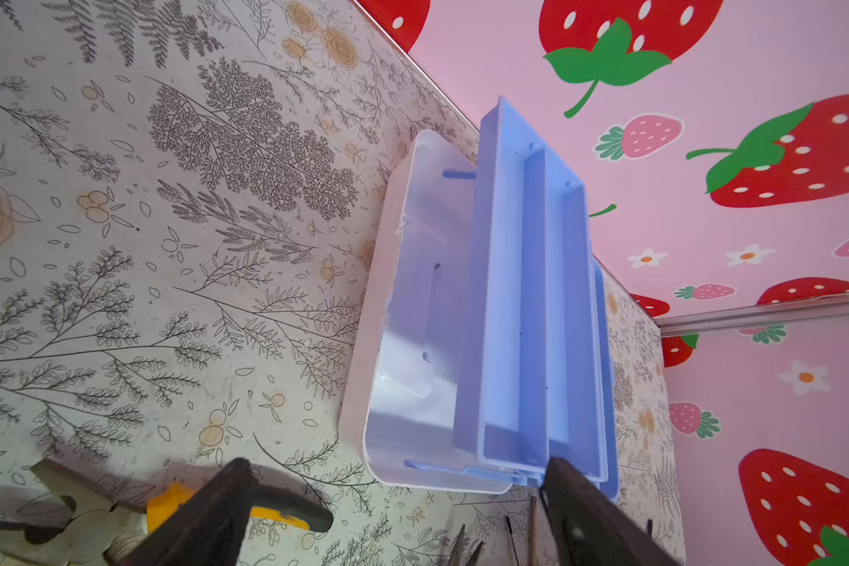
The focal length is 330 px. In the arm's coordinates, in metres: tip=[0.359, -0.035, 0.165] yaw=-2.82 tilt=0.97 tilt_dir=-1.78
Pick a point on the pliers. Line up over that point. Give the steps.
Pliers: at (105, 528)
Going straight down, the gripper lands at: (255, 440)
Gap right in the picture ≈ -0.068 m
Gap up in the picture ≈ -0.032 m
Picture right, in the arm's axes = (cos(yaw), sin(yaw)) = (cos(-2.82), sin(-2.82)) = (-0.949, -0.316)
Picture up, in the arm's axes = (-sin(yaw), cos(yaw)) = (0.316, -0.949)
Move = gap right × picture right + gap up × picture up = -0.068 × (-0.949, -0.316) + (-0.032) × (0.316, -0.949) = (0.054, 0.052) m
Goal = tip + move = (0.359, -0.035) + (0.054, 0.052) = (0.413, 0.017) m
Length of the move = √(0.054² + 0.052²) = 0.075 m
Already lined up (within 0.02 m)? 0.075 ≥ 0.02, so no
